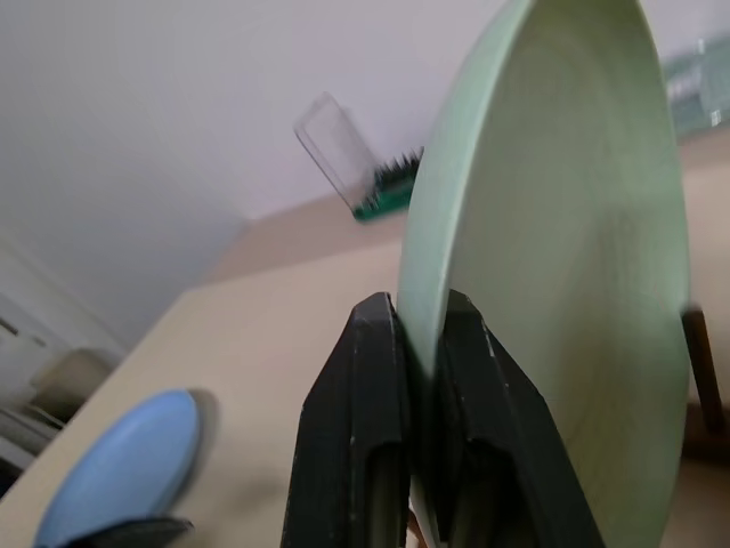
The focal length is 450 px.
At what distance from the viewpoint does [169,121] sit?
0.797m

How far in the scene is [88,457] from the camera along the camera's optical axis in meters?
0.508

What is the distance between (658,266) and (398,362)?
0.177 metres

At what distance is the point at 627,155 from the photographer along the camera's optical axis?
180 mm

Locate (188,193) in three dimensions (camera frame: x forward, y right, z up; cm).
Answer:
(89.8, -33.9, 15.9)

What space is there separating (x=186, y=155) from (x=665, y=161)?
80.7 centimetres

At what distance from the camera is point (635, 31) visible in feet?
0.489

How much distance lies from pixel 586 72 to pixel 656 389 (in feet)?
0.410

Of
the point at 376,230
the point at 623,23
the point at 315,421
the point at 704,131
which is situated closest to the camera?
the point at 315,421

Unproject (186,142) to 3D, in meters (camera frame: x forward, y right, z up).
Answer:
(0.812, -0.311, 0.237)

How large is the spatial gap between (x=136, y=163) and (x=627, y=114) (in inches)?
36.01

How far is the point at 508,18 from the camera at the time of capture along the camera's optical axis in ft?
0.257

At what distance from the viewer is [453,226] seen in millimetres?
68

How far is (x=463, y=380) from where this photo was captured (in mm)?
64

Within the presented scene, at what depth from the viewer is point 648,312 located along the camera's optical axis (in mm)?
190

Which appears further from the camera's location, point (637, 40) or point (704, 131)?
point (704, 131)

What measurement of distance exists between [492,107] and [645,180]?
0.153 meters

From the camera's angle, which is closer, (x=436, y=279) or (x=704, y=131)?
(x=436, y=279)

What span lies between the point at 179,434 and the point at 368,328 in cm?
45.6

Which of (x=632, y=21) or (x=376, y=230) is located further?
(x=376, y=230)

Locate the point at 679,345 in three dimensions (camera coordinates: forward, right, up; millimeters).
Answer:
(188, 135, -30)

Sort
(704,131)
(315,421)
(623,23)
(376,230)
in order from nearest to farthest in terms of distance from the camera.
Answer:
(315,421)
(623,23)
(704,131)
(376,230)

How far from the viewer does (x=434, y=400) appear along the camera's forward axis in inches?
2.70
